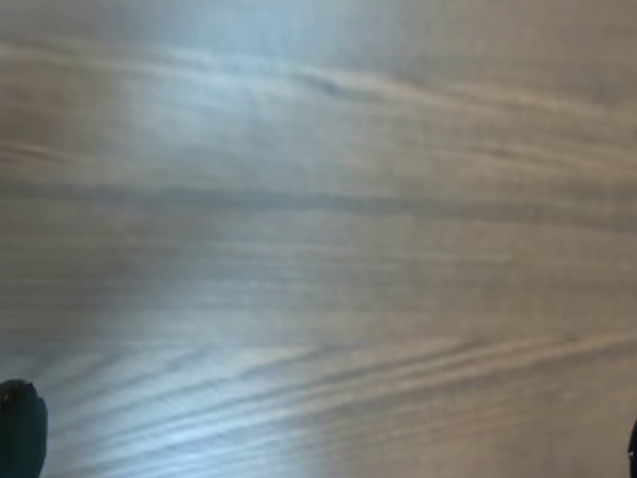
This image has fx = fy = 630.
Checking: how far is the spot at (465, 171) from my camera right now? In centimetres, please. 38.2cm
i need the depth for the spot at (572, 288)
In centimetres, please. 42.6cm
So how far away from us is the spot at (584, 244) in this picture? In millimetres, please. 420mm
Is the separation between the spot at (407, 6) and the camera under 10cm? no
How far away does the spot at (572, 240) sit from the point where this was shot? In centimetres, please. 41.6cm
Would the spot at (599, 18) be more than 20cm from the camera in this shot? yes
